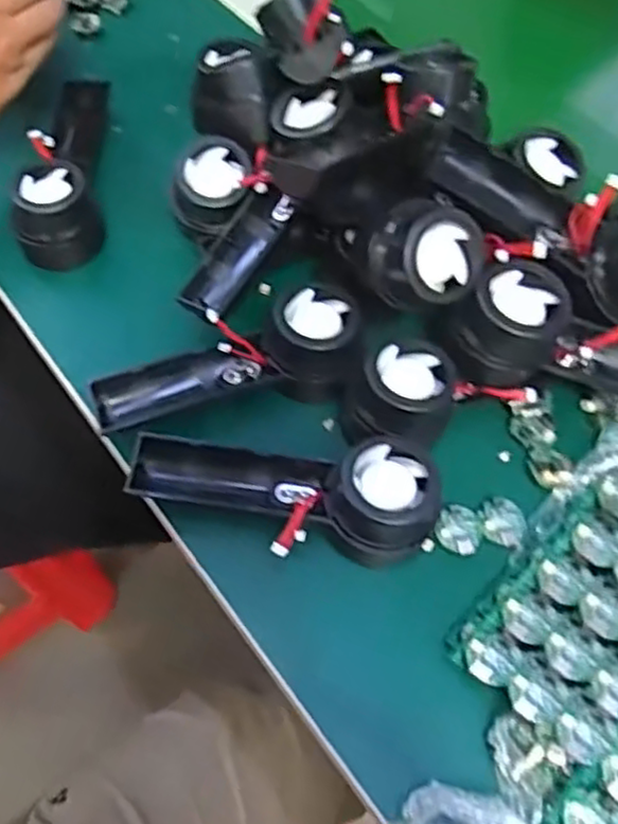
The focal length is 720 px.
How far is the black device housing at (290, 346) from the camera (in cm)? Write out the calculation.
Opposite edges: (91, 386), (360, 329)
Physical size: about 16.1 cm
Size in the image = sqrt((360 - 91)^2 + (386 - 329)^2) = 275 px
Depth = focal length * physical size / size in the image = 720 * 16.1 / 275 = 42.2 cm
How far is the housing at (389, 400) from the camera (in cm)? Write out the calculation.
Opposite edges: (339, 400), (454, 400)
Physical size: about 6.3 cm
Size in the image = 454 - 339 = 115 px
Depth = focal length * physical size / size in the image = 720 * 6.3 / 115 = 39.4 cm
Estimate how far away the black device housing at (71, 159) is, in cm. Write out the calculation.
Opposite edges: (66, 82), (61, 272)
Physical size: about 13.4 cm
Size in the image = sqrt((66 - 61)^2 + (272 - 82)^2) = 190 px
Depth = focal length * physical size / size in the image = 720 * 13.4 / 190 = 50.8 cm
